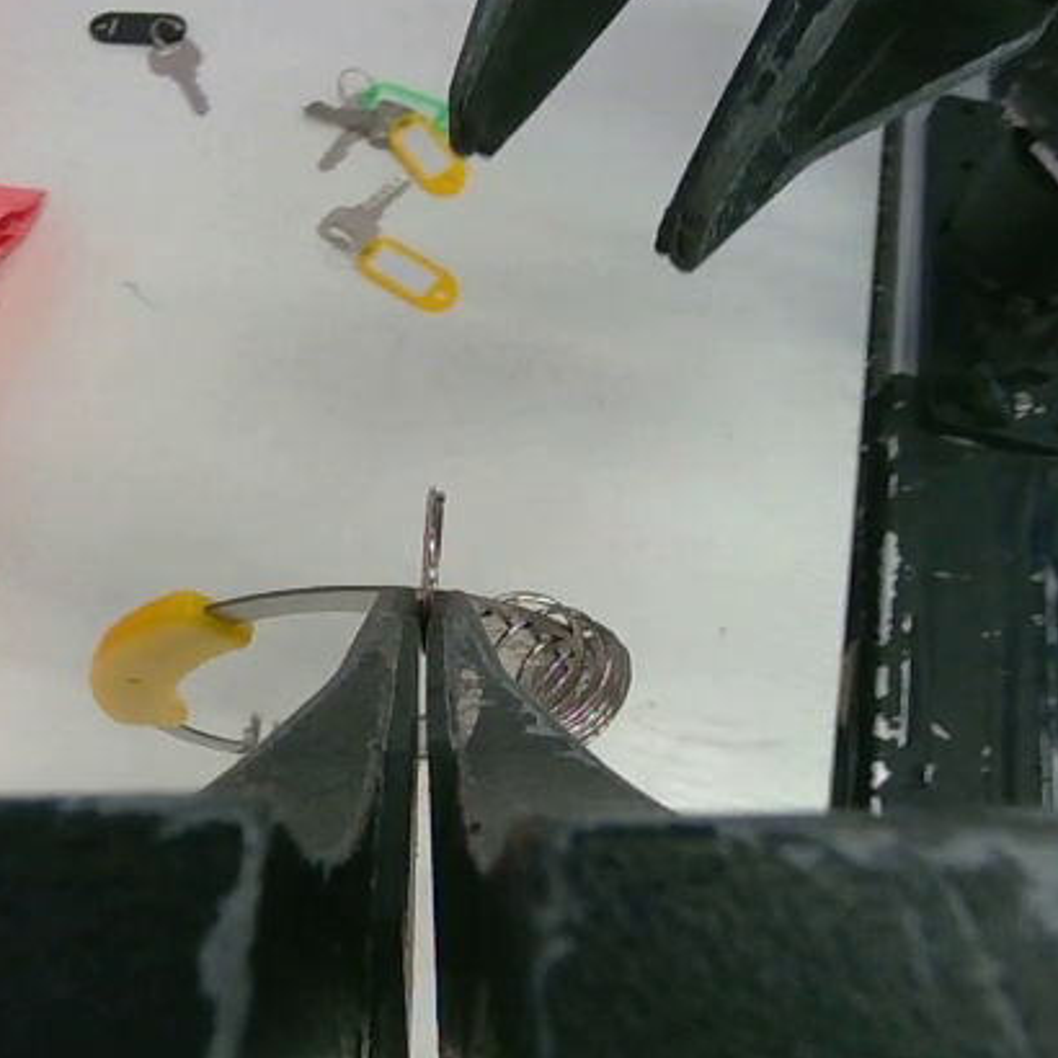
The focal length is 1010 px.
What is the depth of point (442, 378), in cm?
41.3
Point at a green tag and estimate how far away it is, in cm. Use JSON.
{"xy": [403, 104], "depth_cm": 48.4}
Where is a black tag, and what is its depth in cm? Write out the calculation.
Position in the image: (140, 32)
Edge pixels: (88, 27), (186, 32)
Apparent size = sqrt((186 - 88)^2 + (32 - 27)^2) = 98 px
Real size: about 5.0 cm
Distance from the camera = focal length * real size / apparent size = 1010 * 5.0 / 98 = 51.5 cm
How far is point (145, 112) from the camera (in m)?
0.476
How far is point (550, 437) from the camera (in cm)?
40.2
